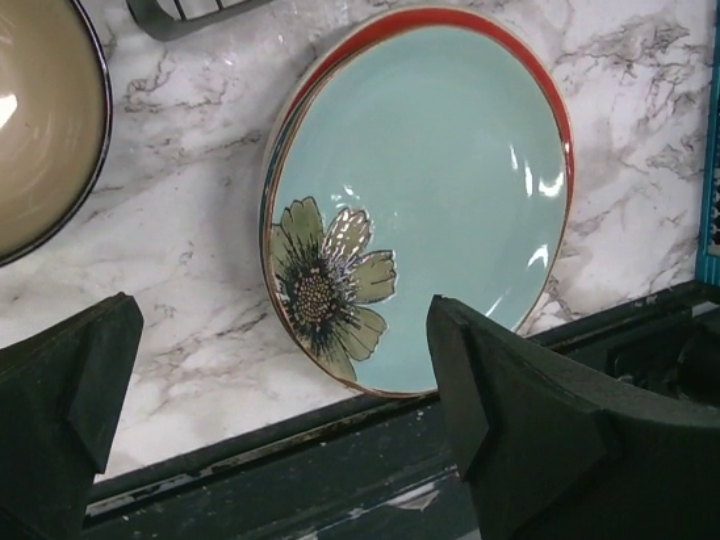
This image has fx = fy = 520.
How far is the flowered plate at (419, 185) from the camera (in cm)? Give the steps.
Actual size ≈ 20.7 cm
Edge pixels: (358, 389), (466, 12)
Size in the image = √((466 − 358)² + (389 − 12)²) = 392 px
Depth = focal length × actual size ÷ size in the image = 520 × 20.7 ÷ 392 = 27.5 cm
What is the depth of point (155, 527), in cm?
29.8
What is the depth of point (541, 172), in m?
0.308
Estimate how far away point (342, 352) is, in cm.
27.6
